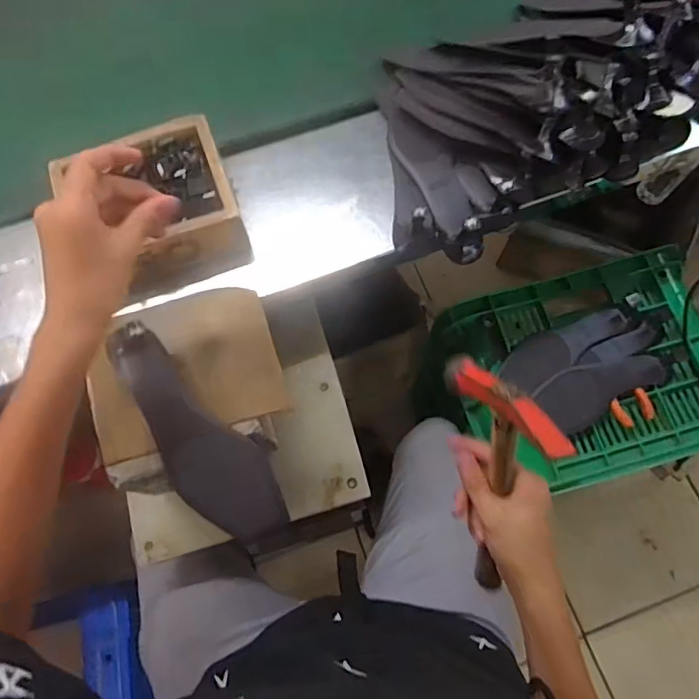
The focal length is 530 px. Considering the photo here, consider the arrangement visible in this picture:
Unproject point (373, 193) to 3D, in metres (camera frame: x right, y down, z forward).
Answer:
(0.028, -0.187, 0.633)

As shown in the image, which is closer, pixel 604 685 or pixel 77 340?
pixel 77 340

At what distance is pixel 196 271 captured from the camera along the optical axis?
0.590 metres

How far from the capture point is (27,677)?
1.065 feet

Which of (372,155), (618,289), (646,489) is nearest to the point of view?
(372,155)

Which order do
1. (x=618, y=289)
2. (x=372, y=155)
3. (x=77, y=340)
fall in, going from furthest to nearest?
(x=618, y=289), (x=372, y=155), (x=77, y=340)

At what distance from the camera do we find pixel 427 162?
0.635m

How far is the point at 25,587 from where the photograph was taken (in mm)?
394

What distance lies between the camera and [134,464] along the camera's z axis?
51.1cm

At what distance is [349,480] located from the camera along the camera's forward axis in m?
0.643

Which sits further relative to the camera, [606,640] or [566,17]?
[606,640]

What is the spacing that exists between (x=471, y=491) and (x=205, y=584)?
1.325ft

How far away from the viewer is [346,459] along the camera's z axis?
652 mm

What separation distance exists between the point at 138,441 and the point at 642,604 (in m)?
1.238

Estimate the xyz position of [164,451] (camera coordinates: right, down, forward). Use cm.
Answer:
(-17.3, 9.6, 49.6)

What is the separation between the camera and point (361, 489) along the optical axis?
2.103ft

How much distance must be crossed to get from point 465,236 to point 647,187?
2.373ft

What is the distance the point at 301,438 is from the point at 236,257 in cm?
23.2

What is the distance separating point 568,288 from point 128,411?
636 millimetres

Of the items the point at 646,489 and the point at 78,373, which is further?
the point at 646,489

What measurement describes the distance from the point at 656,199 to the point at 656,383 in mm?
521

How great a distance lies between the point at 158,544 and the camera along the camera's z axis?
2.036ft

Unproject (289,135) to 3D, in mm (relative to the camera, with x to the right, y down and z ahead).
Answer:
(-76, -269, 668)
